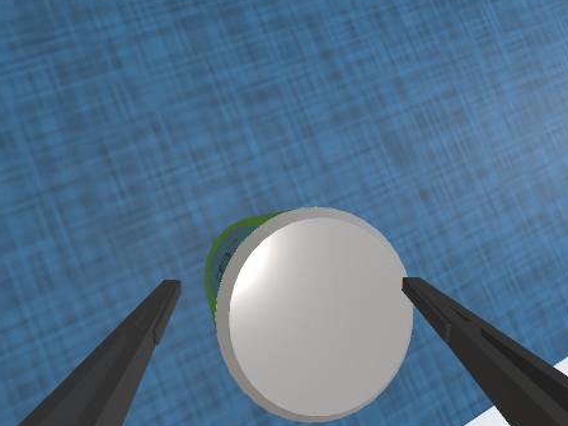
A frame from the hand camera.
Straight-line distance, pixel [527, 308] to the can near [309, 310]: 9.4 in.
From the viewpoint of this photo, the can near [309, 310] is 4.9 in away.
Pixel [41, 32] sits 7.9 in from the camera.
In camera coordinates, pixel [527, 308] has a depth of 11.2 in.
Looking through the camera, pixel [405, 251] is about 10.2 in away.
